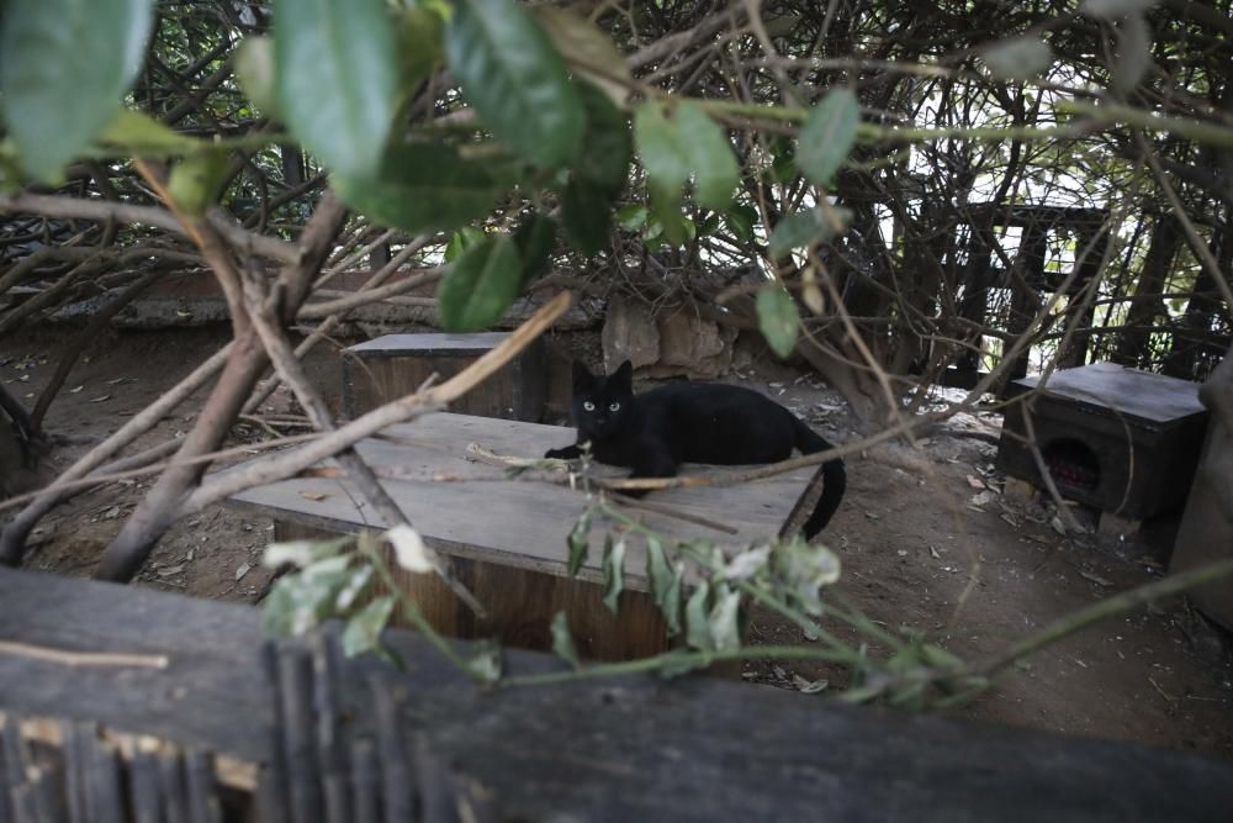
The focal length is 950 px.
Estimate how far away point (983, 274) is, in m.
2.631
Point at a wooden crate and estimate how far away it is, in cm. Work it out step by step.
Pixel: (444, 359)
Edges: (343, 367), (543, 381)
Apparent span = sqrt((543 - 343)^2 + (381 - 367)^2) = 200 px
Physical span: about 51.7 cm
Depth = focal length * physical span / apparent span = 950 * 51.7 / 200 = 245.6 cm
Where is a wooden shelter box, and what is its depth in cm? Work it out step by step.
Pixel: (1109, 437)
Edges: (1005, 425), (1200, 447)
Apparent span = sqrt((1200 - 1005)^2 + (447 - 425)^2) = 196 px
Physical span: about 42.7 cm
Depth = focal length * physical span / apparent span = 950 * 42.7 / 196 = 207.0 cm
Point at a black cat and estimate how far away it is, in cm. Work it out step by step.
Pixel: (693, 430)
Edges: (575, 405), (841, 464)
Apparent span = sqrt((841 - 575)^2 + (464 - 405)^2) = 272 px
Physical span: about 44.7 cm
Depth = focal length * physical span / apparent span = 950 * 44.7 / 272 = 156.1 cm
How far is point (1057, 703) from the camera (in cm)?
159.6
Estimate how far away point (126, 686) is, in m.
0.669
